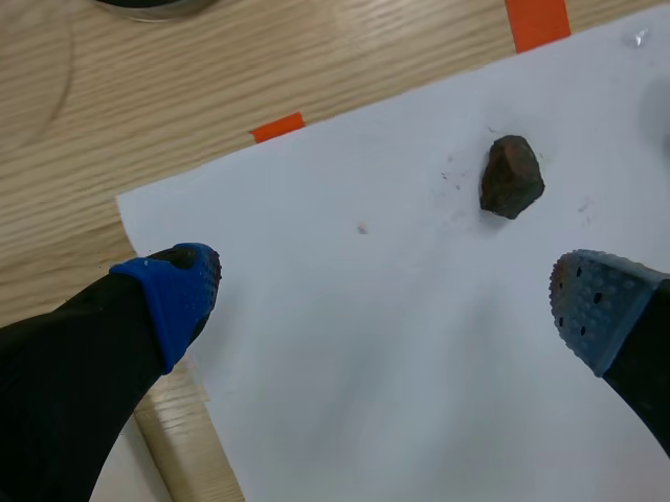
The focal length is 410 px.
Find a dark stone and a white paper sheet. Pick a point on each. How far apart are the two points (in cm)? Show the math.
Dark stone: pixel (513, 185), depth ≈ 14.4 cm
White paper sheet: pixel (392, 363), depth ≈ 17.9 cm
Difference in the image plane ≈ 8.1 cm
Depth difference = 17.9 - 14.4 = 3.5 cm
Straight-line distance = √(difference in the image plane² + depth difference²) = √(8.1² + 3.5²) = 8.8 cm
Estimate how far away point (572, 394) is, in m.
0.181
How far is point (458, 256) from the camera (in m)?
0.168
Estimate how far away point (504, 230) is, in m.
0.166
